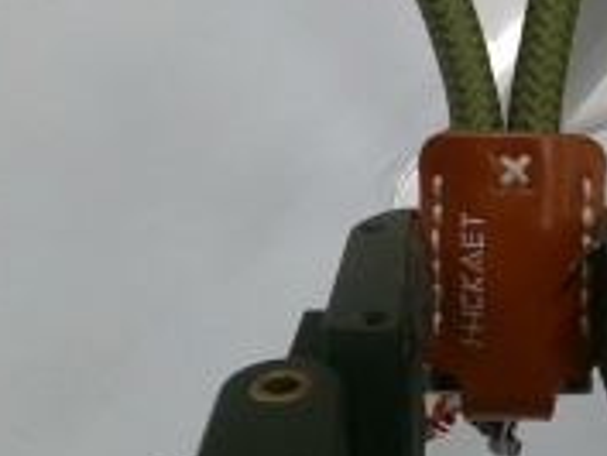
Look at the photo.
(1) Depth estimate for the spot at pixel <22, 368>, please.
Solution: Maybe 28.8 cm.
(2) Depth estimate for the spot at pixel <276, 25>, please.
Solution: Maybe 32.9 cm.
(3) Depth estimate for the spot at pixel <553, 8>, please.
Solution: Maybe 9.8 cm.
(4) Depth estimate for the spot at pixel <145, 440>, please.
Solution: Maybe 28.1 cm.
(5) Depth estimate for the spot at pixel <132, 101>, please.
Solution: Maybe 31.8 cm.
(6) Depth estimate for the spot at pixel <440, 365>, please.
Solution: Maybe 9.8 cm.
